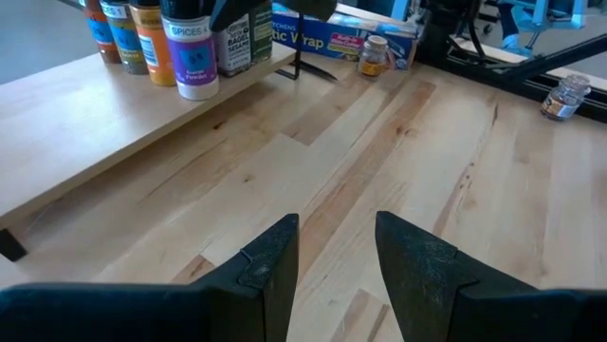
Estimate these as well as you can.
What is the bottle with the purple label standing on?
A light wooden shelf
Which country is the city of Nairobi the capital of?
Kenya
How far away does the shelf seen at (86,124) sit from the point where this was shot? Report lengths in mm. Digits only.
309
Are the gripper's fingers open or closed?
Open
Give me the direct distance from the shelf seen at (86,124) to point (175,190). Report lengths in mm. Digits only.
111
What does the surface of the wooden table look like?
It is made of pale wooden strips with visible grain and some darker brown streaks.
